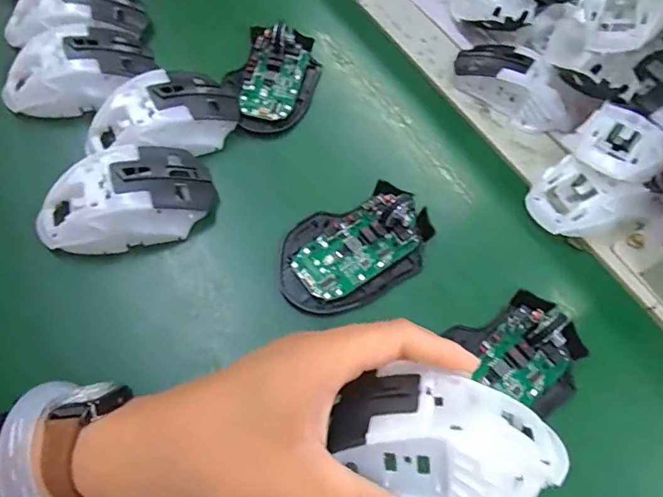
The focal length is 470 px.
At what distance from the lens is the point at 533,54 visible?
40.4cm

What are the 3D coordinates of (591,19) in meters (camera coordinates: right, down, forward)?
(0.193, -0.170, 0.351)

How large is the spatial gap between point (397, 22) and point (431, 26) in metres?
0.03

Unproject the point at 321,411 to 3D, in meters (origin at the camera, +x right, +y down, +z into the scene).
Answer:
(-0.004, 0.063, 0.183)

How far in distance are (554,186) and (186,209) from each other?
270 millimetres

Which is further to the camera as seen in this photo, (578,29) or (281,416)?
(578,29)

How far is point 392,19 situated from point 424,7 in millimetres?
38

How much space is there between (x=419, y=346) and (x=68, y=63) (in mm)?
335

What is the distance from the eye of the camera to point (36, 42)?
359 mm

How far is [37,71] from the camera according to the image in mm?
349

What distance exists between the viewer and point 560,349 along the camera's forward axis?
0.30 meters

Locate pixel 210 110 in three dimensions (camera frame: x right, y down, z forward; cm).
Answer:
(-9.1, -10.4, 35.6)

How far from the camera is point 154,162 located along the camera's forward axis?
32.0 cm

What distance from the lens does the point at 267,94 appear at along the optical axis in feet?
1.27

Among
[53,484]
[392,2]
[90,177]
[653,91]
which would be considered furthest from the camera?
[392,2]

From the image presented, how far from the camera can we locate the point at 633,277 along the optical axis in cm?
34.2

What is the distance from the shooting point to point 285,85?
395 mm

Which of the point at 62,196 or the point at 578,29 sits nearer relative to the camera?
the point at 62,196

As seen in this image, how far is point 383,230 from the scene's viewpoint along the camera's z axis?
33.2 centimetres

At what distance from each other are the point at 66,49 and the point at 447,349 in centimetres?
34.4

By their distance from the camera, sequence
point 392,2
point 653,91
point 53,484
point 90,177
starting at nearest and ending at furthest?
point 53,484
point 90,177
point 653,91
point 392,2
